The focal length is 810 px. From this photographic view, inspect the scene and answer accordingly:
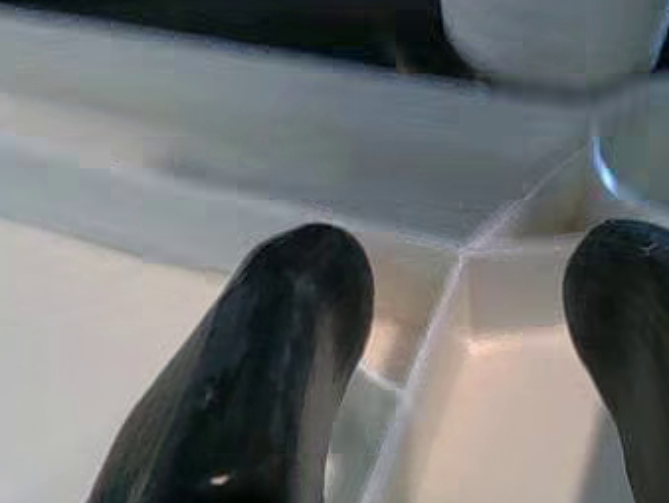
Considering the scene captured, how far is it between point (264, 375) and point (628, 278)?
0.04m

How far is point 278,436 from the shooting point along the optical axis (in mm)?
65

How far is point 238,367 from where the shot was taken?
0.07 metres

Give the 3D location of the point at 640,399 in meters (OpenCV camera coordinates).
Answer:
(0.031, 0.015, 0.081)

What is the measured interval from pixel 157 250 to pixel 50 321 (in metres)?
0.03

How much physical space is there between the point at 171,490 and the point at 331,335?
24 mm

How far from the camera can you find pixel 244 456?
0.208ft

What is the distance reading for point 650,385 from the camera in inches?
3.04

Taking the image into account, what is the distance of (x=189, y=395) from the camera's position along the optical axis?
0.07 meters

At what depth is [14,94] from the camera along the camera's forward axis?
0.793ft

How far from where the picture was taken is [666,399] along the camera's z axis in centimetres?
7.3

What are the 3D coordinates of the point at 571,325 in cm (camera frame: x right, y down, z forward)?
(3.1, 1.0, 10.3)

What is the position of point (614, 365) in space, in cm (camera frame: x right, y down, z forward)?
(3.1, 1.3, 8.8)

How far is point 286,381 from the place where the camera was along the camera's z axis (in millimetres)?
70

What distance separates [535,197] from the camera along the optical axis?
0.547 ft

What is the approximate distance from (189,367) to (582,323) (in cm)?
5.0
